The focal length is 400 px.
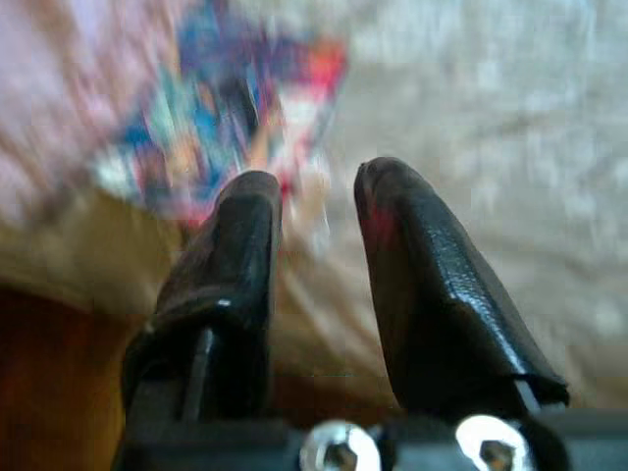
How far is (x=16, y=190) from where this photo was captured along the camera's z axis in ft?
1.054

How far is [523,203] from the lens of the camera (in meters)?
0.357

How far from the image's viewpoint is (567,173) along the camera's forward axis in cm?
36.9

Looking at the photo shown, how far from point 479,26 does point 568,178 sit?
19.4 centimetres

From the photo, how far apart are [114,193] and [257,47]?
193 mm

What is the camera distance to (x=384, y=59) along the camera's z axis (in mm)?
403

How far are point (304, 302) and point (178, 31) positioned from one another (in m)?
0.280

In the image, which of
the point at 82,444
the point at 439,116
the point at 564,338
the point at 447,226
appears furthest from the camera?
the point at 82,444

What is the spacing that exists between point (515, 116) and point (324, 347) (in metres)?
0.294

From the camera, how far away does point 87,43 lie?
36.1cm

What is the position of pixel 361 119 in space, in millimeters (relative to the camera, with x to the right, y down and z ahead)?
(49, -107, 376)

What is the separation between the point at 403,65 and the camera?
1.322ft

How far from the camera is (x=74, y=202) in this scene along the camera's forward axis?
333mm

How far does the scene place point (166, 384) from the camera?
0.220ft

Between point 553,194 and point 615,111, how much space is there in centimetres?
12.7

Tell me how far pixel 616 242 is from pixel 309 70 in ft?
1.058

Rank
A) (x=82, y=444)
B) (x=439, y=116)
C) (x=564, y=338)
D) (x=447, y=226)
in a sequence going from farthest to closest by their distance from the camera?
(x=82, y=444), (x=439, y=116), (x=564, y=338), (x=447, y=226)

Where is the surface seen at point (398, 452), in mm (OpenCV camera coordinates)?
(12, 30, 53)

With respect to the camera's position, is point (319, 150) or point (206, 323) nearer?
point (206, 323)

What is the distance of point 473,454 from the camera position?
0.054 meters

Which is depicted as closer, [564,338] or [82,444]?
[564,338]

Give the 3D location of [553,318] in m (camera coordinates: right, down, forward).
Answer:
(0.204, 0.073, 0.325)
